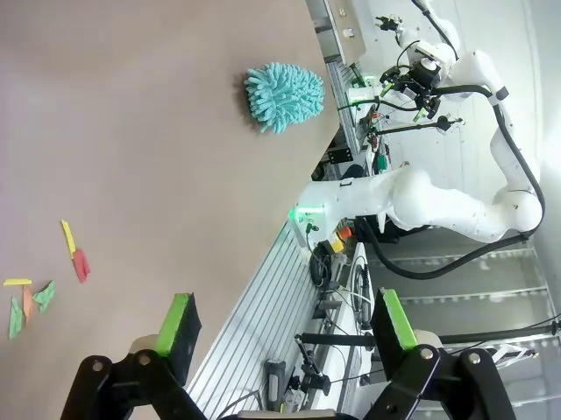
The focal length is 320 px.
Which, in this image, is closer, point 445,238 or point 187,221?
point 187,221

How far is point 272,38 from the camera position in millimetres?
567

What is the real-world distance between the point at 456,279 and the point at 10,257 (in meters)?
3.266

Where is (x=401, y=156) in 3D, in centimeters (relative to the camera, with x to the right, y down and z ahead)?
(124.7, -60.1, 306.5)

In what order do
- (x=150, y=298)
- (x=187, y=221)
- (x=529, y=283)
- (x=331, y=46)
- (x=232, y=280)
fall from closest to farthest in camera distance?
(x=150, y=298), (x=187, y=221), (x=232, y=280), (x=331, y=46), (x=529, y=283)

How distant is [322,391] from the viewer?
770 mm

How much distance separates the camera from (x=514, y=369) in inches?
59.04

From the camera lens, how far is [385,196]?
0.834 metres

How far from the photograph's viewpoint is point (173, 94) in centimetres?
32.9

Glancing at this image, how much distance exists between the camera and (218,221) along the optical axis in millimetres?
390

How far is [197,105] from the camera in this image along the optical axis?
365mm

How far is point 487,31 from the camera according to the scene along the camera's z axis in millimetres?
2089

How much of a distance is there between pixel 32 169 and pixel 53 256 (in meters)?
0.068

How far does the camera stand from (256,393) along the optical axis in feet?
2.192

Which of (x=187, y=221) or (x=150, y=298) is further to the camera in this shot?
(x=187, y=221)

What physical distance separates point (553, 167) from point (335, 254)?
2707 millimetres

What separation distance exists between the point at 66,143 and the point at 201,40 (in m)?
0.247

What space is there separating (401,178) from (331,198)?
200mm

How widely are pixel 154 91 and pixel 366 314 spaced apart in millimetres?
1073

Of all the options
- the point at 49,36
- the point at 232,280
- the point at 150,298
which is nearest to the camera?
the point at 49,36

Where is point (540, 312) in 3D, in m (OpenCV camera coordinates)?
(2.342, 0.885, 2.069)

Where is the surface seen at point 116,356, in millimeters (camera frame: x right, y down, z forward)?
(-145, 126, 236)

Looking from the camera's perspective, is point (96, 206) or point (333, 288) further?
point (333, 288)
